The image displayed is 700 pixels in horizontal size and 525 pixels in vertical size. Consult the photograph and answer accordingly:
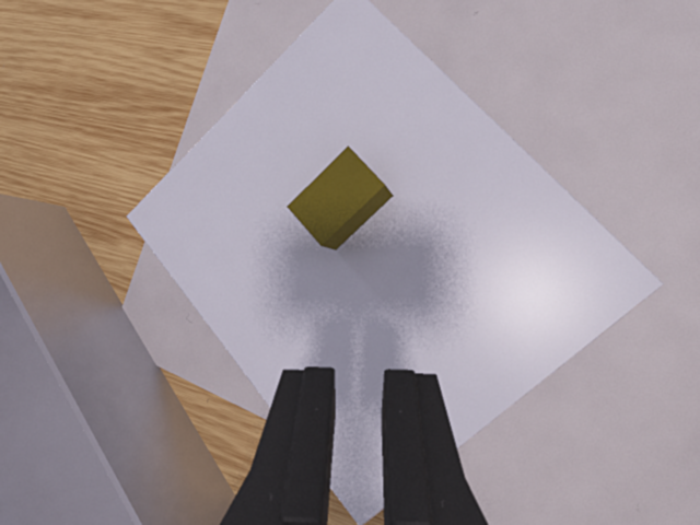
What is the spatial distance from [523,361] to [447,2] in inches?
8.25

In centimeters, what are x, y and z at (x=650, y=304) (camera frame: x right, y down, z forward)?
(15.5, 2.2, 23.1)

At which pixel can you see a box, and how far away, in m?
(416,271), 0.205 m

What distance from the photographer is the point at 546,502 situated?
23.8 cm

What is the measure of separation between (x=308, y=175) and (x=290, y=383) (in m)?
0.141

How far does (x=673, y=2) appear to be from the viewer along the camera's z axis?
23.6cm

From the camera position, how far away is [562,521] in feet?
0.773

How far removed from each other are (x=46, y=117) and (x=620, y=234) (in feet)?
1.293

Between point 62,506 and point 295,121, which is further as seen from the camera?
point 62,506

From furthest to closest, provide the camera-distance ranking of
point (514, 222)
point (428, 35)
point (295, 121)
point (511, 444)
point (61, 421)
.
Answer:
point (61, 421)
point (428, 35)
point (511, 444)
point (295, 121)
point (514, 222)

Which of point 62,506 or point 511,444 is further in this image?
point 62,506

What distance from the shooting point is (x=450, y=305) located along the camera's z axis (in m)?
0.201

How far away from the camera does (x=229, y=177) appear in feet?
0.757

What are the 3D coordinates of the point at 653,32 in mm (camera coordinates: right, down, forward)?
(161, -122, 237)

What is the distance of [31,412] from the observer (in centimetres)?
32.1

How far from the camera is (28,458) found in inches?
12.57

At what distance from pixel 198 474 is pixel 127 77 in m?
0.273

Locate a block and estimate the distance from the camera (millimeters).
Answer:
(339, 200), 191 millimeters

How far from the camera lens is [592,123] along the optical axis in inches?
9.54
